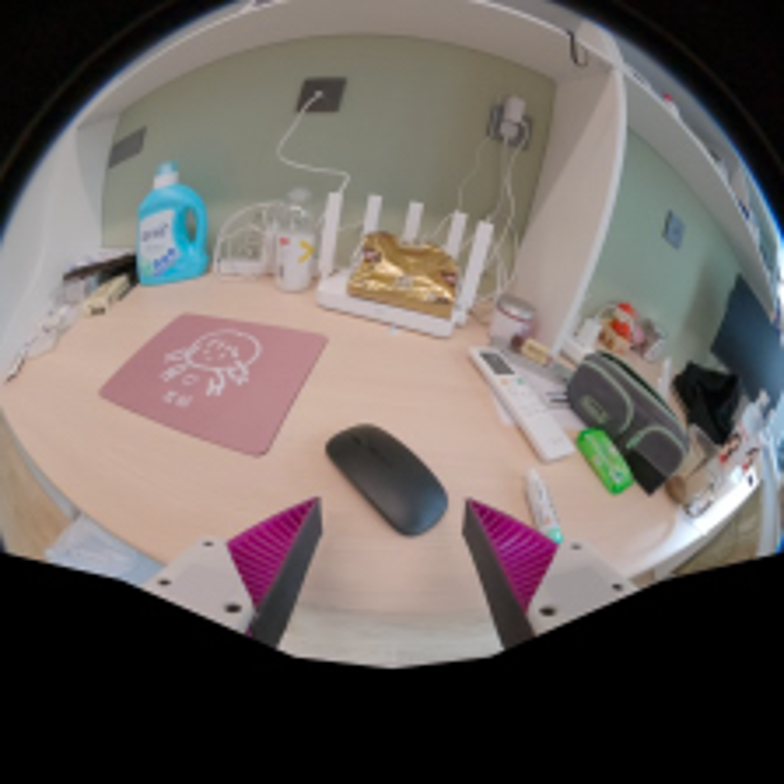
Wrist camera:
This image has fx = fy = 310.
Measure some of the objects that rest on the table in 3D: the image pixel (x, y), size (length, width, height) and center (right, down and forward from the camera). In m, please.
- black computer mouse: [404, 491], [0.106, 0.048, 0.027], [-0.006, 0.068, 0.235] m

